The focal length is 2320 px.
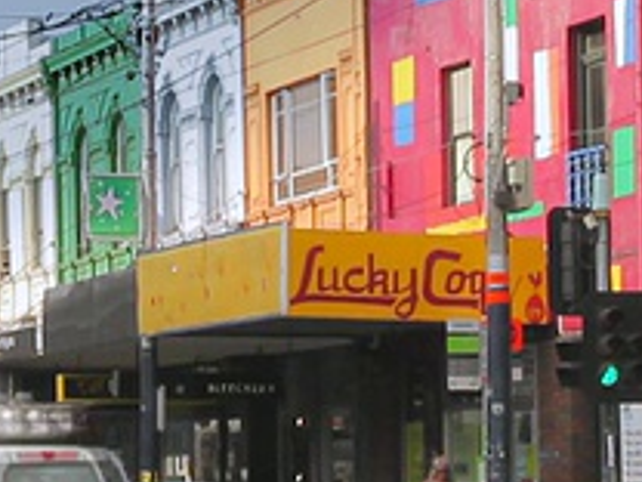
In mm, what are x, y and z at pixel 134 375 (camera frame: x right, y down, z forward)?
(-3321, 2387, 41268)

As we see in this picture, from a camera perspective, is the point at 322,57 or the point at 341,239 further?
the point at 322,57

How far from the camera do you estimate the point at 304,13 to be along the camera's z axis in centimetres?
3524

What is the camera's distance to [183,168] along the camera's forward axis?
38899 millimetres

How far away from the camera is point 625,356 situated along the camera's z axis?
23868 mm

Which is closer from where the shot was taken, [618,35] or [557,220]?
[557,220]

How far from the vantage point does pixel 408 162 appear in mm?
32906

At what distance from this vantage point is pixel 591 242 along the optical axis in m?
24.4

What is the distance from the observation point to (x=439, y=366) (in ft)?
108

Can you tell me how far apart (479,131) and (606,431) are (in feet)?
26.4

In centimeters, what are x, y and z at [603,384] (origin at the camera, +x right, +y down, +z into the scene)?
(286, 146, 2382)

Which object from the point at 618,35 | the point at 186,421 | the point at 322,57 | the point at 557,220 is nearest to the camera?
the point at 557,220

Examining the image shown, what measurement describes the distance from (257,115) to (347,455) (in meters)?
5.50

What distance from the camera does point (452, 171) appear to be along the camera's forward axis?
32012mm

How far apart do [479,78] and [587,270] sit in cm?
754

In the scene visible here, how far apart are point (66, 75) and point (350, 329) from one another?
42.4 ft

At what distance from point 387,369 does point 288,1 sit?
5861 millimetres

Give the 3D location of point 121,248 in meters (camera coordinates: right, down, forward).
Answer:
(-3.45, 0.13, 40.28)

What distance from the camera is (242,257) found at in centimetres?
2864

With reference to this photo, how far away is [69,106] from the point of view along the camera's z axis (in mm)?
42655

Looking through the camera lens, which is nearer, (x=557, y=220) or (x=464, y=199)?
(x=557, y=220)

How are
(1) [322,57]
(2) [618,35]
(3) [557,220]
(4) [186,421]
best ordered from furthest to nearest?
(4) [186,421] → (1) [322,57] → (2) [618,35] → (3) [557,220]

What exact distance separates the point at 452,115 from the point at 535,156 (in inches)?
77.7
